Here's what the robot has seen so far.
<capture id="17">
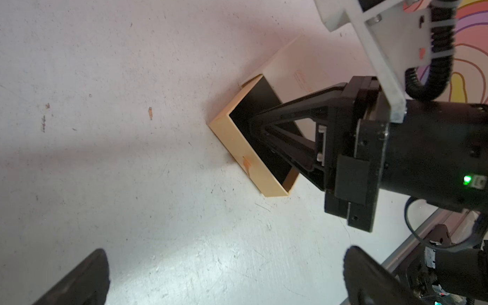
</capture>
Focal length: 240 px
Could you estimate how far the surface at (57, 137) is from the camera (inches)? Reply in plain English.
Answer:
Maybe 5.5 inches.
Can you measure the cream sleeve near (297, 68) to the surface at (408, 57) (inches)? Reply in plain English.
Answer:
I get 4.8 inches.
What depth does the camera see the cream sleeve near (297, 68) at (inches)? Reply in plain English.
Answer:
Roughly 9.9 inches from the viewpoint.
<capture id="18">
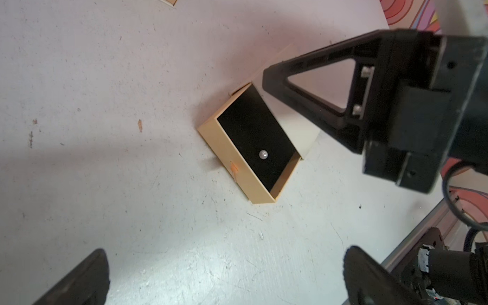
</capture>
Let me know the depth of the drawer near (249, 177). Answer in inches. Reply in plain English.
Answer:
Around 8.3 inches.
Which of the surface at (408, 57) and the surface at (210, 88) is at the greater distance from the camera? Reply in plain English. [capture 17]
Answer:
Probably the surface at (210, 88).
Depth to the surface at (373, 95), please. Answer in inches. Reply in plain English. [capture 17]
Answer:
I'd estimate 6.4 inches.
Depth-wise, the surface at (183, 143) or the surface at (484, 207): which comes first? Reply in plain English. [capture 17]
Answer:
The surface at (484, 207) sits closer.
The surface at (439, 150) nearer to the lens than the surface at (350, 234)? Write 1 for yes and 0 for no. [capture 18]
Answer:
1
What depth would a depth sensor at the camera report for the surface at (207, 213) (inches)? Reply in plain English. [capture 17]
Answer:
Roughly 7.8 inches from the viewpoint.
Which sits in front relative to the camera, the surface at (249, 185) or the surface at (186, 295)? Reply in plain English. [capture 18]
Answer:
It's the surface at (186, 295).
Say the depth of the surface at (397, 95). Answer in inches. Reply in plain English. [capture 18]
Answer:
Approximately 4.7 inches.
